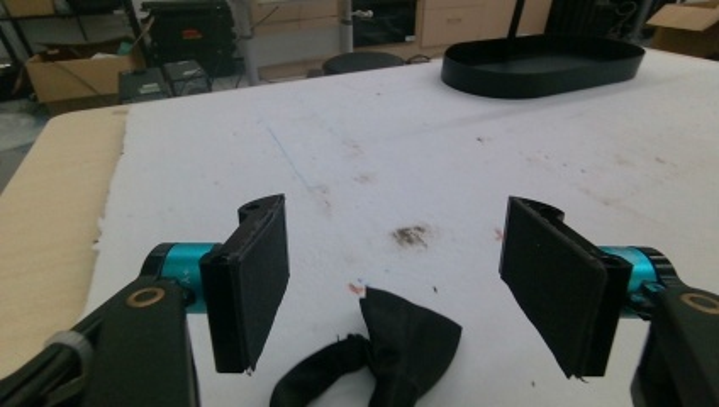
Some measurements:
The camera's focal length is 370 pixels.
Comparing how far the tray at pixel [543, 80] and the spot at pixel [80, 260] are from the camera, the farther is the tray at pixel [543, 80].
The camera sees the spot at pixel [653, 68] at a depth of 524 mm.
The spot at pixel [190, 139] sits 347 mm from the camera.
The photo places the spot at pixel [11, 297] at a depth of 216 mm.
